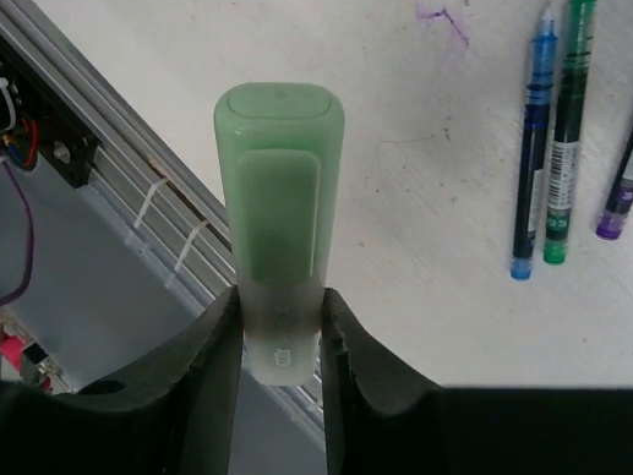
### For pixel <145, 113> and pixel <290, 367>, whose distance to the camera is larger? Answer in a sentence.
Pixel <145, 113>, it's more distant.

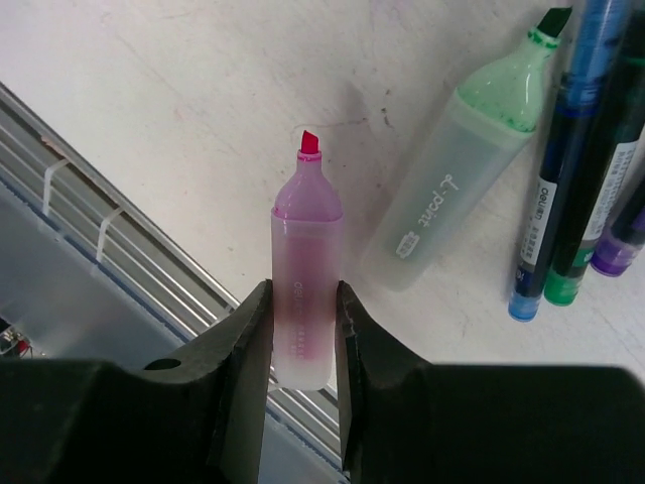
### For pixel <67, 351> and pixel <393, 207>, whose distance to the camera is larger? Answer in a sentence.
Pixel <67, 351>, it's more distant.

